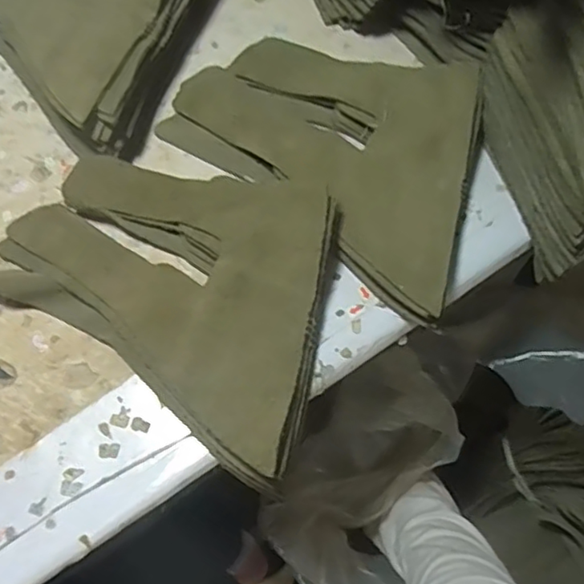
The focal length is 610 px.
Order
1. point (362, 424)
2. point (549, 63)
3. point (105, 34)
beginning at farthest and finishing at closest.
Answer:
point (362, 424) > point (105, 34) > point (549, 63)

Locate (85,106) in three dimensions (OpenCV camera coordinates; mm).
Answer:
(-117, -105, 354)

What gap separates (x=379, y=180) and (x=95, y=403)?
0.664ft

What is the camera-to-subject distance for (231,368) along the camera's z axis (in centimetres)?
31.2

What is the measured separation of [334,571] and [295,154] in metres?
0.29

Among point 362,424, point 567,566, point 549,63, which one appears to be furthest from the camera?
point 567,566

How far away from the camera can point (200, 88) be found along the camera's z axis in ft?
1.33

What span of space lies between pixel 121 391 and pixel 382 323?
0.15m

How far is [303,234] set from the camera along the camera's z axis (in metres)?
0.33

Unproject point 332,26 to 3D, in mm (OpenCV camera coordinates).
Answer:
(28, -183, 430)

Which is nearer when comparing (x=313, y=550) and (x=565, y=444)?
(x=313, y=550)

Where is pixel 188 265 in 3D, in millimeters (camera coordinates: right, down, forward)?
(-61, -15, 359)

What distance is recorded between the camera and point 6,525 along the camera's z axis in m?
0.30

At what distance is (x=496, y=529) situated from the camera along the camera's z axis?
545 mm

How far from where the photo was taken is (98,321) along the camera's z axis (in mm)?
341

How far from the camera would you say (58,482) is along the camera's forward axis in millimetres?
308

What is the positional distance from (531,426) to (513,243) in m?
0.25

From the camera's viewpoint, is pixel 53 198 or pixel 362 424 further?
pixel 362 424

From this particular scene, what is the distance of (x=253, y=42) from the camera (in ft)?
1.39

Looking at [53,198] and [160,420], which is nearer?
[160,420]

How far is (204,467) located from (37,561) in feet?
0.30

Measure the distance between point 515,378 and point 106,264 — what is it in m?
0.29

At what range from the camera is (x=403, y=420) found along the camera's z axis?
432 millimetres
